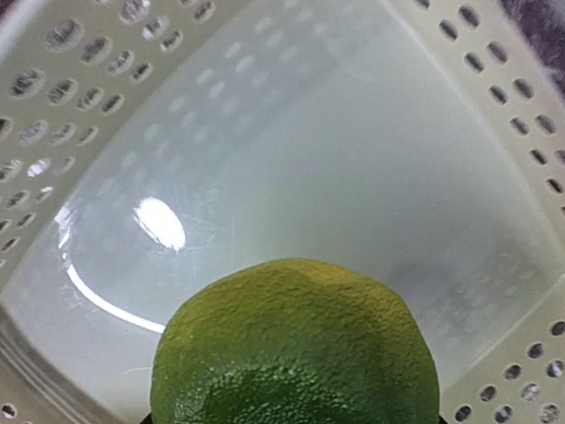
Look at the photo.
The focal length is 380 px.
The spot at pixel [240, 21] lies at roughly 13.2 cm from the camera.
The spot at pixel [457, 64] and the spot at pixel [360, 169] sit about 5.5 cm from each other.
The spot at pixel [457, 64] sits 12.0 cm from the camera.
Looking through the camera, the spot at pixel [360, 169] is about 14.2 cm away.
